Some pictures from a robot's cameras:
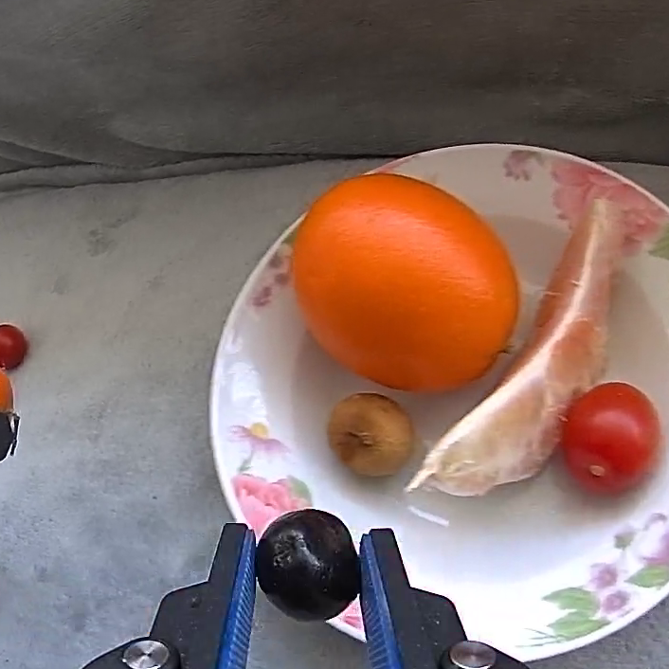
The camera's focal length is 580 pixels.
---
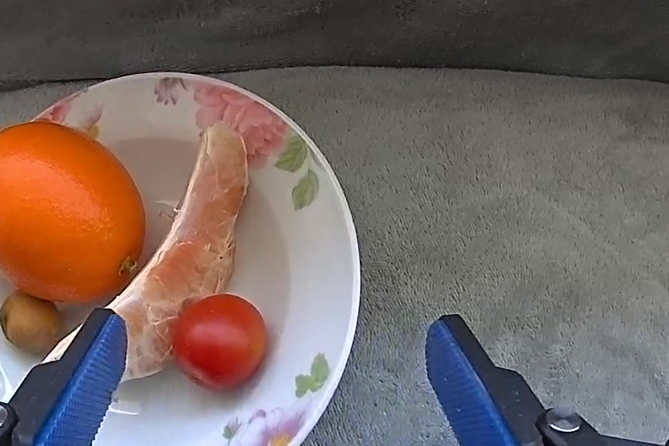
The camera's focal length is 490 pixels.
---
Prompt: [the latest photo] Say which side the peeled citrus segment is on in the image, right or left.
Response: Left.

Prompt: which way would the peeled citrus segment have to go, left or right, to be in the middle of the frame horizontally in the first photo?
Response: Left.

